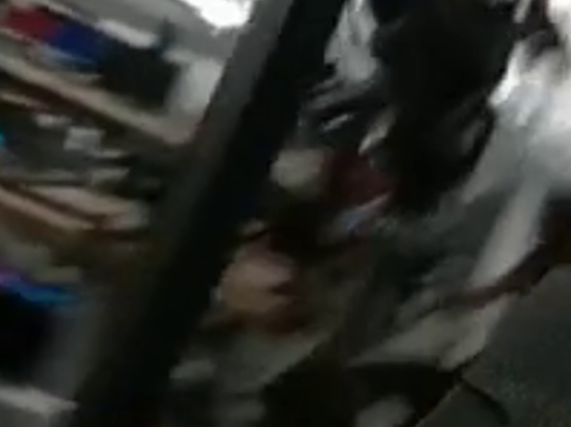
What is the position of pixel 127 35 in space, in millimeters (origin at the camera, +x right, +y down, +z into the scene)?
(-628, -736, 4005)

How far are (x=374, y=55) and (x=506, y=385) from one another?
0.59 meters

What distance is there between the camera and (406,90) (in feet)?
2.12

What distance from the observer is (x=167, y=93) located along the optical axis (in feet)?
13.17

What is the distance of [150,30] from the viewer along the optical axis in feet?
13.15

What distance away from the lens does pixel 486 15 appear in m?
0.63

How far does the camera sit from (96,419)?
23.8 centimetres

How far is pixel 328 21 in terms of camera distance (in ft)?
0.80

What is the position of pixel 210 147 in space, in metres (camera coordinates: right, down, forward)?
(-0.017, -0.016, 0.237)

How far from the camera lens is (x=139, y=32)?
401.0 centimetres

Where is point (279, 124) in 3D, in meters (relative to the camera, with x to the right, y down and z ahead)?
(-0.001, -0.022, 0.238)

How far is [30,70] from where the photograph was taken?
3979mm

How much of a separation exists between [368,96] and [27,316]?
2117mm

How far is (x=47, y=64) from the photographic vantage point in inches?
157.29
